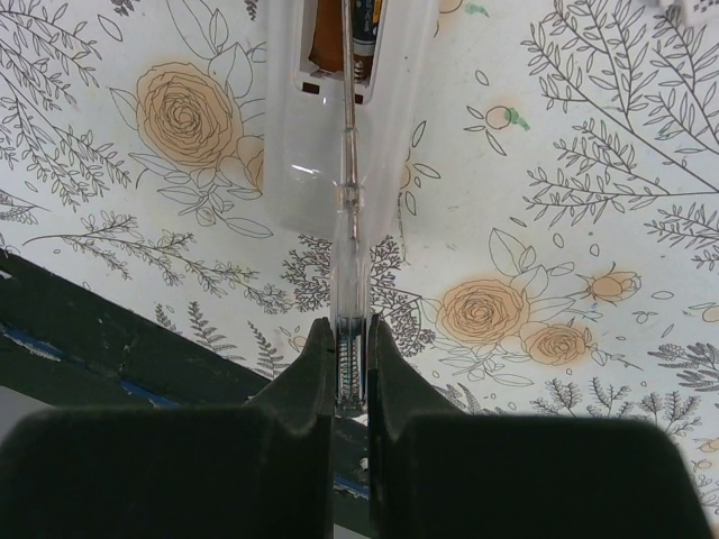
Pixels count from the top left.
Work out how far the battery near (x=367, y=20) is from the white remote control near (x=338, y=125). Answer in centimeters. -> 3.1 cm.
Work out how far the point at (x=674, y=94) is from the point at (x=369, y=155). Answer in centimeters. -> 10.0 cm.
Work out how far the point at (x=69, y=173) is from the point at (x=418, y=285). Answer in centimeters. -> 15.5 cm.
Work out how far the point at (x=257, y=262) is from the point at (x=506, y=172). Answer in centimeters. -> 11.1 cm.
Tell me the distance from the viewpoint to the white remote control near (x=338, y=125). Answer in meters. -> 0.144 m.
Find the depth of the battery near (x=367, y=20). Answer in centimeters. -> 12.7 cm.
